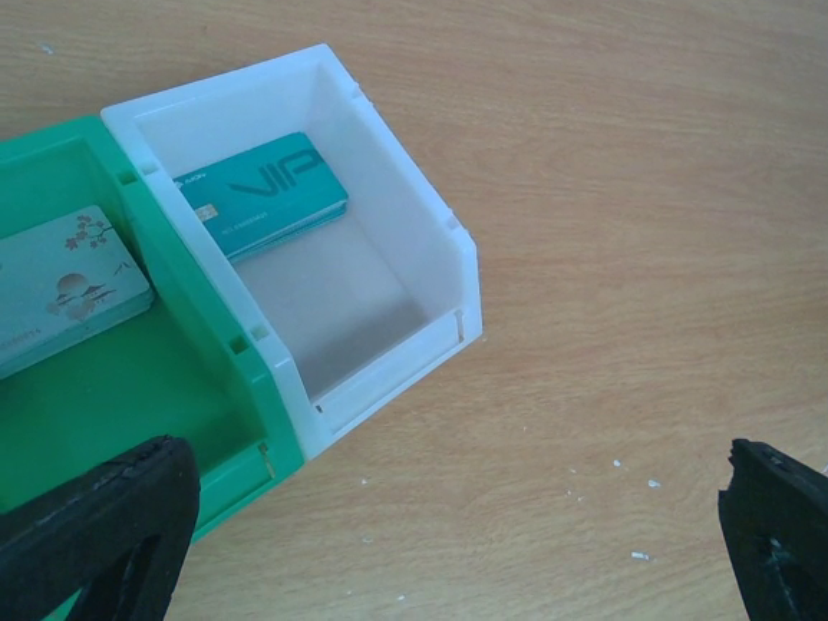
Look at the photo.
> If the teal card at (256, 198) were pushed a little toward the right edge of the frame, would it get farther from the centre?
no
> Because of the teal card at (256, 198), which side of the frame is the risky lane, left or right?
left
